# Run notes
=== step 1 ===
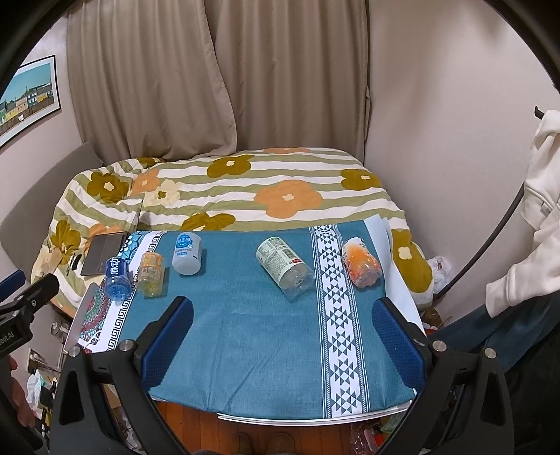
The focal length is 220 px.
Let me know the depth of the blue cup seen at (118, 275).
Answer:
approximately 356mm
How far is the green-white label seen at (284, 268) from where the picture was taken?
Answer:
approximately 362mm
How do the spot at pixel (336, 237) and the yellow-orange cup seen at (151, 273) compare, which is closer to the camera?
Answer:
the yellow-orange cup seen at (151, 273)
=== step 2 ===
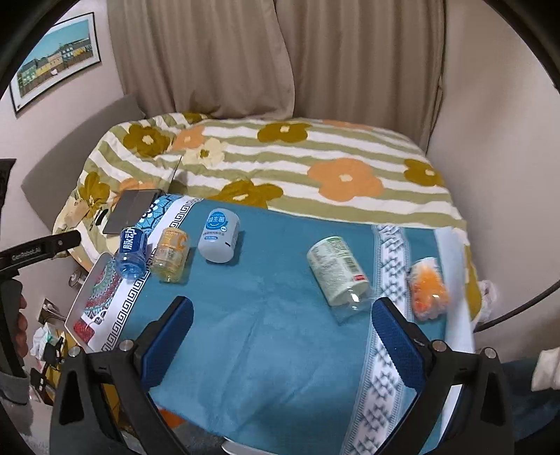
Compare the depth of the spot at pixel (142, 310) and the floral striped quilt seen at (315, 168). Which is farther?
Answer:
the floral striped quilt seen at (315, 168)
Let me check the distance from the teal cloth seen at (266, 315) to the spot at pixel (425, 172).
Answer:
approximately 929mm
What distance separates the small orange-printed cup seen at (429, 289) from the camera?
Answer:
approximately 249mm
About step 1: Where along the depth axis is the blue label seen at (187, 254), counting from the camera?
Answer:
approximately 395mm
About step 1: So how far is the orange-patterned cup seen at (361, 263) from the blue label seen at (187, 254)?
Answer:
approximately 329mm
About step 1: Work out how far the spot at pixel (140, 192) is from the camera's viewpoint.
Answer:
approximately 1084mm
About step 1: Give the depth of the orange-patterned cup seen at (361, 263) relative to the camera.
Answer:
approximately 365mm
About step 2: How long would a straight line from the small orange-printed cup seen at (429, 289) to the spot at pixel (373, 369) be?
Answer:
approximately 137mm
